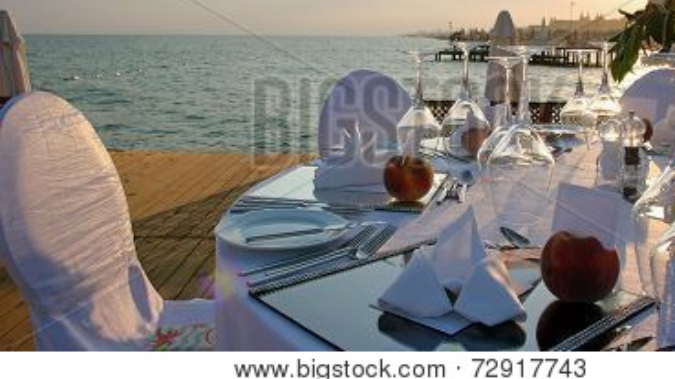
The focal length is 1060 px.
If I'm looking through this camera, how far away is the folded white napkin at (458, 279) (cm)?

~105.1 centimetres

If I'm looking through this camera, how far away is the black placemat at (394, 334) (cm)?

~97.5 centimetres

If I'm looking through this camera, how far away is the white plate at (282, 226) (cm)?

~128.7 centimetres

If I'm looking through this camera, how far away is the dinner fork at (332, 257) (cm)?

~118.3 centimetres

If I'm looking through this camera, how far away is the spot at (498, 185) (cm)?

~149.6 centimetres

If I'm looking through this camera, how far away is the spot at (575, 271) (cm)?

~103.1 centimetres

